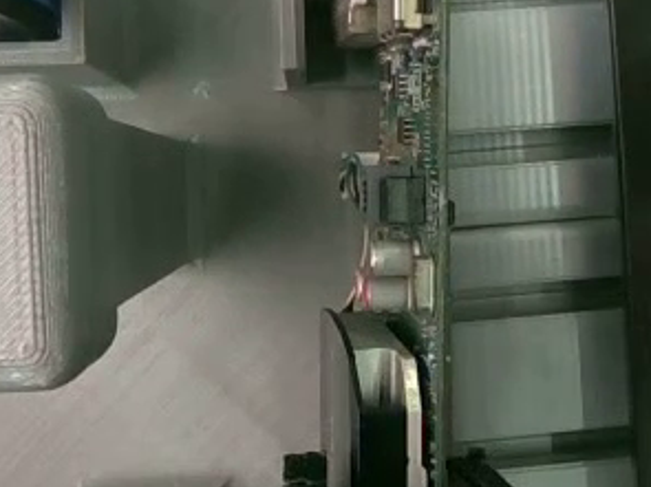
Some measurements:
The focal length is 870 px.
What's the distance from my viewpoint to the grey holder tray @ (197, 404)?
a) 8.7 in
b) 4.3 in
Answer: a
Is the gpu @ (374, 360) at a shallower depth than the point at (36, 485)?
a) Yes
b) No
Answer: a
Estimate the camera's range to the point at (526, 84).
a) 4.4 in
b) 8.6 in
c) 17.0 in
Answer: b
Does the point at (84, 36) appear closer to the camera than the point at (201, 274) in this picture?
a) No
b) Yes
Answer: b
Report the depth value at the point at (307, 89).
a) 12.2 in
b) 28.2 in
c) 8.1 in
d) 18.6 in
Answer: c
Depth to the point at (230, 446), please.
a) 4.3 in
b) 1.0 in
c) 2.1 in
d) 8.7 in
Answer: d
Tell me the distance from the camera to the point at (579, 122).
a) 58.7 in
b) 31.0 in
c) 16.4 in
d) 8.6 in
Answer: d
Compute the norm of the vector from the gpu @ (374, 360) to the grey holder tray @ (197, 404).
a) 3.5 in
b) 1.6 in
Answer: a
